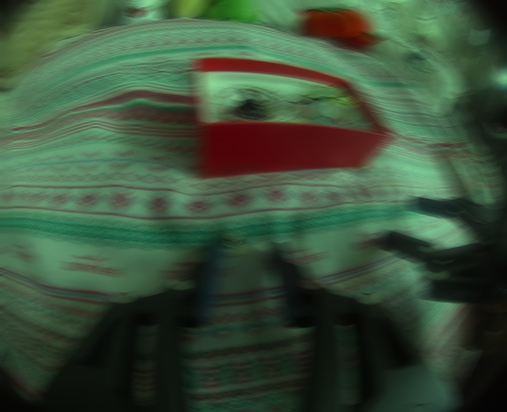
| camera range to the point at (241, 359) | 86 mm. |
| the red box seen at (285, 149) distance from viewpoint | 139 mm. |
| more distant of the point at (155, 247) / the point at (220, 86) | The point at (220, 86). |
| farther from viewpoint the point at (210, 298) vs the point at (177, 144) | The point at (177, 144). |
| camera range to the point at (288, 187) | 152 mm. |
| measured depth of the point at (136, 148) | 136 mm. |
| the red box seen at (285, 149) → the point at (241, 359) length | 143 mm. |
